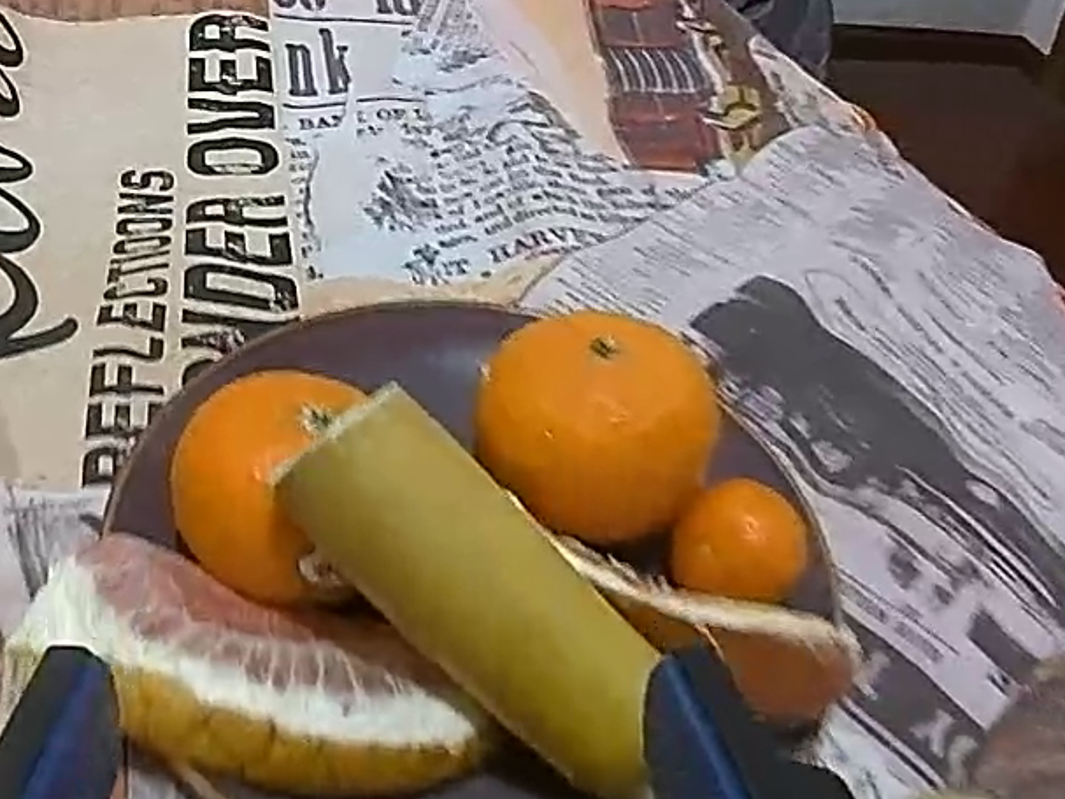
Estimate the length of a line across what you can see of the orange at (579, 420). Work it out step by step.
Real size: about 6.3 cm
Opposite edges: (479, 391), (709, 458)
Size in the image = sqrt((709 - 479)^2 + (458 - 391)^2) = 240 px
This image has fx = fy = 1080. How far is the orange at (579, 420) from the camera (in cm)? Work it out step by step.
Depth = focal length * real size / size in the image = 1080 * 6.3 / 240 = 28.4 cm
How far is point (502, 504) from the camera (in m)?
0.23
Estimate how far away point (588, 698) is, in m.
0.22
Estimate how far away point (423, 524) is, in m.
0.22
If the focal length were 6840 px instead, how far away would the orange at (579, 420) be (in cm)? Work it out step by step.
Depth = focal length * real size / size in the image = 6840 * 6.3 / 240 = 179.6 cm
